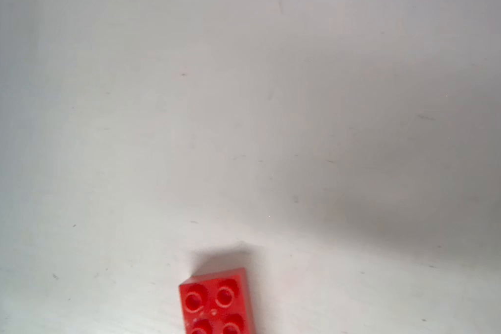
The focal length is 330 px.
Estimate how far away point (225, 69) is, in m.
0.187
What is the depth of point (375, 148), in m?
0.176
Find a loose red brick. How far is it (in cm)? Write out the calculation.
Position in the image: (220, 327)
Opposite edges: (186, 333), (254, 323)
Size in the image = sqrt((254 - 186)^2 + (333 - 323)^2) = 69 px
Real size ≈ 3.4 cm
Depth = focal length * real size / size in the image = 330 * 3.4 / 69 = 16.3 cm
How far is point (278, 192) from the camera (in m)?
0.181
